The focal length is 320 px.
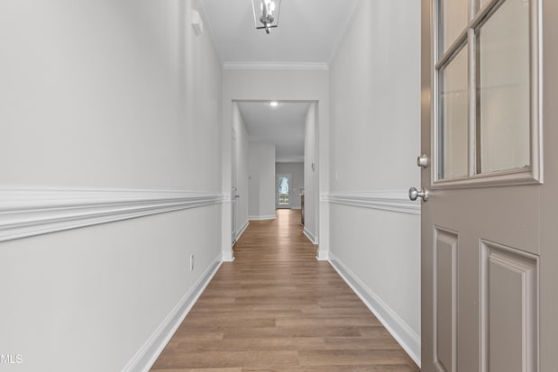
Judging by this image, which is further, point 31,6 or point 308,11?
point 308,11

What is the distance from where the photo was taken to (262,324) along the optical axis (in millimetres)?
2013

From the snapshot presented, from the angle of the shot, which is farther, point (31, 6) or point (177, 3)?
point (177, 3)

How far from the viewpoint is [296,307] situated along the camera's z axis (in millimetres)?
2313

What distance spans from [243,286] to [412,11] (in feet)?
7.81

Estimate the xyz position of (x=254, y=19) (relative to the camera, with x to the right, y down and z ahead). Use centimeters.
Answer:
(-23, -155, 296)

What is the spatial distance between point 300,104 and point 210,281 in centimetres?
375

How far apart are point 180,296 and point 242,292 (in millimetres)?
660

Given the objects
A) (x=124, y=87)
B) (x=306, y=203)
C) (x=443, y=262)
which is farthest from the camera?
(x=306, y=203)

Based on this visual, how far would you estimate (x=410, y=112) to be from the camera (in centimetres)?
168

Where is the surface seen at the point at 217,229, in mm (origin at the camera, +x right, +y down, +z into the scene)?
(-700, 495, 3656)

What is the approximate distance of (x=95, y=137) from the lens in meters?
1.09

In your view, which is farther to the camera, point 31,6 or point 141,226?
point 141,226

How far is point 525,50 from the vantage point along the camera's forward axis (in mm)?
686

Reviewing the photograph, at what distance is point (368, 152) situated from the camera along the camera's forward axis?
2404 mm

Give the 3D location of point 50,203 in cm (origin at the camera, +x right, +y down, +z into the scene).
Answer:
(-59, 4, 83)

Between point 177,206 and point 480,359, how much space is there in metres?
1.68

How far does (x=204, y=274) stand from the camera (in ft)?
9.41

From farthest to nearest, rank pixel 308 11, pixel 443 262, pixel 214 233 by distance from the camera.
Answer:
pixel 214 233
pixel 308 11
pixel 443 262

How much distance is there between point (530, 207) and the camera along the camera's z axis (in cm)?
64

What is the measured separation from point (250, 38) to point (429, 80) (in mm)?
2640

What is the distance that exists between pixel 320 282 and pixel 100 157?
234 centimetres

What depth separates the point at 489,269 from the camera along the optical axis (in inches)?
30.9
